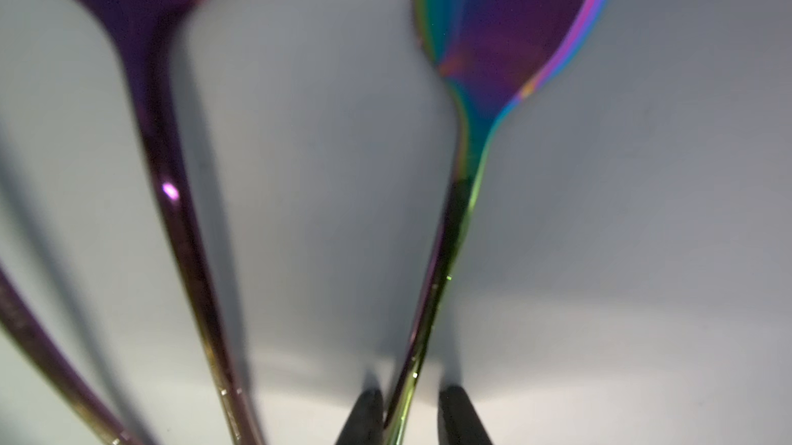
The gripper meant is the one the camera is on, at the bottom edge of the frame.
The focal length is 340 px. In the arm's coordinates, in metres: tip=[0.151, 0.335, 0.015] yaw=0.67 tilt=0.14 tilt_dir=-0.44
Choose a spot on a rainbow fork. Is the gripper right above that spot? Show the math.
Rainbow fork: pixel (466, 152)
Spot straight below the gripper: (419, 411)
Offset right in the picture ~ 0.006 m
Offset up in the picture ~ 0.073 m
Picture right, in the arm's axes = (cos(yaw), sin(yaw)) = (cos(0.67), sin(0.67)) = (0.784, 0.621)
Picture up, in the arm's axes = (-sin(yaw), cos(yaw)) = (-0.621, 0.784)
Move = offset right * picture right + offset up * picture up = 0.006 * (0.784, 0.621) + 0.073 * (-0.621, 0.784) = (-0.041, 0.061) m
Target = tip + move = (0.151, 0.335) + (-0.041, 0.061) = (0.110, 0.396) m
Distance to move = sqrt((-0.041)**2 + 0.061**2) = 0.073 m
Lined up (within 0.02 m)? 0.073 >= 0.02, so no
